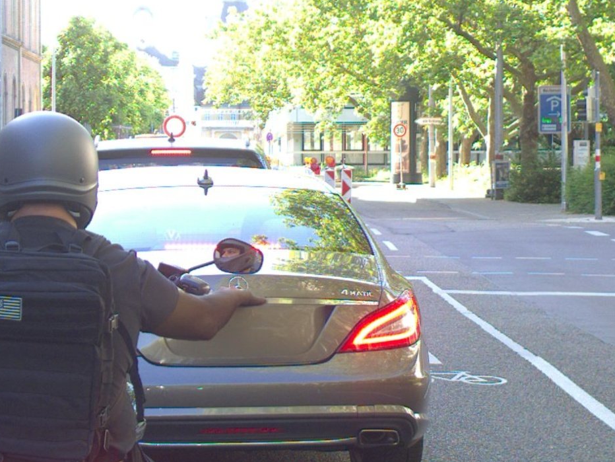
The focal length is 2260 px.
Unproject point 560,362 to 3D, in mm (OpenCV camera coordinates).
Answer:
(1839, 947, 16510)

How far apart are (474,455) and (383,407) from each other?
2377 millimetres

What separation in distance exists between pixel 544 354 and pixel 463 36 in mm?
56256

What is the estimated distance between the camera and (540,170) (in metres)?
71.9

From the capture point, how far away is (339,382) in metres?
9.16

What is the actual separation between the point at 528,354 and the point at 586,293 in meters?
7.94

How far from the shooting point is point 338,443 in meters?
9.13

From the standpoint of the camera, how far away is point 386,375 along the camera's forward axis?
925 centimetres

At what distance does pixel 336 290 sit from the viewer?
921cm

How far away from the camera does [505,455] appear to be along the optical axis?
11473 millimetres

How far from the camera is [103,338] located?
16.0 feet

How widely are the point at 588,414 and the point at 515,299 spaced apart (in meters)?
10.4

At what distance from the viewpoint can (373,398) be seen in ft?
30.1

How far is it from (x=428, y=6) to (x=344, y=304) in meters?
64.4

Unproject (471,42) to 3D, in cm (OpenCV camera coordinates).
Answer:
(542, -617, 7478)

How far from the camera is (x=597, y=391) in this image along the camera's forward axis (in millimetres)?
14626

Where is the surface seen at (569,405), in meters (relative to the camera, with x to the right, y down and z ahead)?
(1.60, 1.05, 13.82)
